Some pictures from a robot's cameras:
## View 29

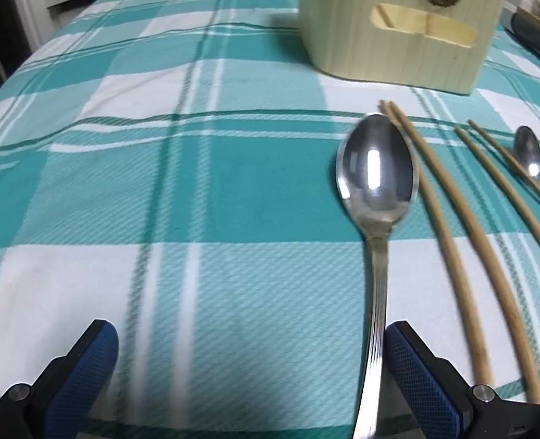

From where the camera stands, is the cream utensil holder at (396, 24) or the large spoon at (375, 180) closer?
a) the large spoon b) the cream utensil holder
a
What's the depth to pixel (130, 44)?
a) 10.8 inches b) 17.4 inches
a
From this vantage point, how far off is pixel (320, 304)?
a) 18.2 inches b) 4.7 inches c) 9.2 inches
b
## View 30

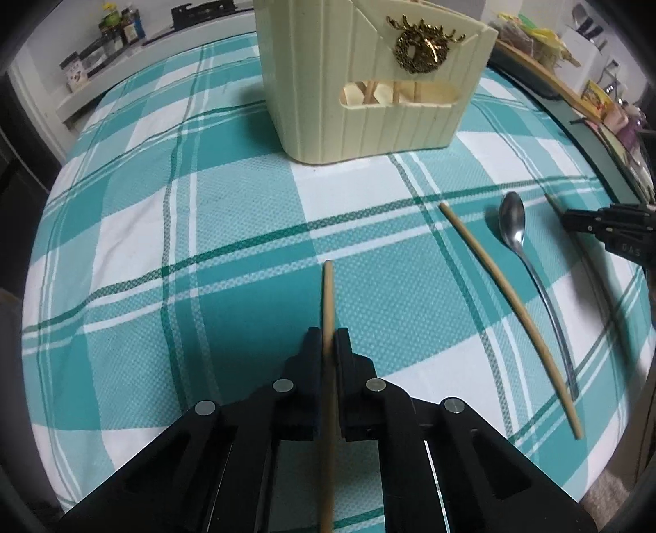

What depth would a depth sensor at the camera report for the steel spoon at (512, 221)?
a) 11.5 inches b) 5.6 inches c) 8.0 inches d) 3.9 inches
b
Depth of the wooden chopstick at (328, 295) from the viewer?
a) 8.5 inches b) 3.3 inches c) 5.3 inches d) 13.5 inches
c
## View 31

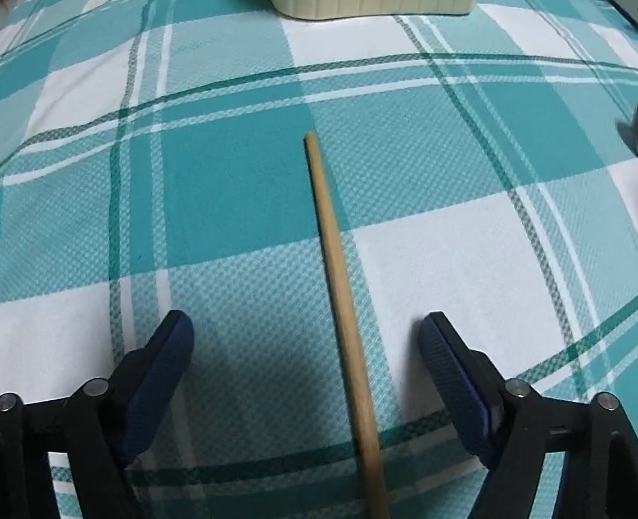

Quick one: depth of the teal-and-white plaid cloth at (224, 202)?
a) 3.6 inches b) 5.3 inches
b
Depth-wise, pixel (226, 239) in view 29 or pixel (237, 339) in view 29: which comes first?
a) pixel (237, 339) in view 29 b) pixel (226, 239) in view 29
a
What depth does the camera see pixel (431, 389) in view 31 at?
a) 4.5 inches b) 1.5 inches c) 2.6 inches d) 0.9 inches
a
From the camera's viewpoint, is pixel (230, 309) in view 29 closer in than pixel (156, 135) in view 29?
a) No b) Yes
b
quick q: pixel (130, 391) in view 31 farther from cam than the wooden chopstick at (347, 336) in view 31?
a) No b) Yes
a
